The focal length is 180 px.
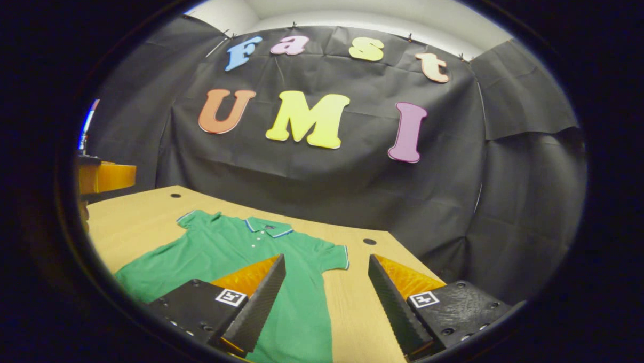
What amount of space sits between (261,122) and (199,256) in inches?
26.30

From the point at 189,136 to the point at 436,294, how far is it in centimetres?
106.2

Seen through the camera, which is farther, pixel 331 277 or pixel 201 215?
pixel 201 215

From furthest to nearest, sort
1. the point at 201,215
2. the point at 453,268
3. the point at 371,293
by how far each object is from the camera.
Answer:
1. the point at 453,268
2. the point at 201,215
3. the point at 371,293

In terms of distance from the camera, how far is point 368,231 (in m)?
0.68

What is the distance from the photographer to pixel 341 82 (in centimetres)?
69.6

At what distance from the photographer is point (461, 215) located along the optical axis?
23.01 inches

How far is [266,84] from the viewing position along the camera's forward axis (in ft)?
2.36

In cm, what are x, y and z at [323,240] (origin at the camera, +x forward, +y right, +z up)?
(53.5, 0.2, -22.0)

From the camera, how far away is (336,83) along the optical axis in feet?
2.29

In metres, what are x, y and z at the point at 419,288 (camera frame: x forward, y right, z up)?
(0.074, 0.060, -0.077)

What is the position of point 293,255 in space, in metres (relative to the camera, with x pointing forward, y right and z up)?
(0.403, -0.076, -0.219)

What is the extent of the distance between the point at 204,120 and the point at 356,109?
78.3cm

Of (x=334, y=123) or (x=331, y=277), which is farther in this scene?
(x=334, y=123)

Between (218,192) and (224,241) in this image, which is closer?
(224,241)

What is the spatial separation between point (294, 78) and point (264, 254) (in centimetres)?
86.8

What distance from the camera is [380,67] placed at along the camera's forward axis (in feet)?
2.17

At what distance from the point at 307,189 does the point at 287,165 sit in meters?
0.14

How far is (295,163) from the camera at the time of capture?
705 mm

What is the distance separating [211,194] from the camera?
732 millimetres

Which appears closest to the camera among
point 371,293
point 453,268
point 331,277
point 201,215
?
point 371,293

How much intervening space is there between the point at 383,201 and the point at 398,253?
10.97 inches

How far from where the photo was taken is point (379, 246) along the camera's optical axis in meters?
0.54
